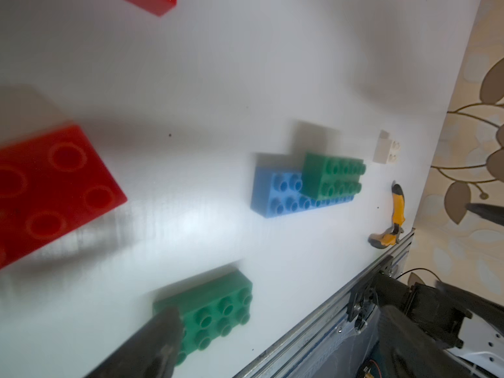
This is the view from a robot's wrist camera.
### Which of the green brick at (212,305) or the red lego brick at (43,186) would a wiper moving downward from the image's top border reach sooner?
the red lego brick

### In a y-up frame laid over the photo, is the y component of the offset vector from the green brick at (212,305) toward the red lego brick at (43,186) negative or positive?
positive

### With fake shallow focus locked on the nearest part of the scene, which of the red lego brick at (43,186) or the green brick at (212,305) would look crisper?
the red lego brick

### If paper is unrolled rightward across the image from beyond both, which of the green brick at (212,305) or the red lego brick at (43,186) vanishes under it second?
the green brick

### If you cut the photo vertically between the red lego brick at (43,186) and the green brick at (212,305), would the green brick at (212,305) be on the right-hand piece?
yes

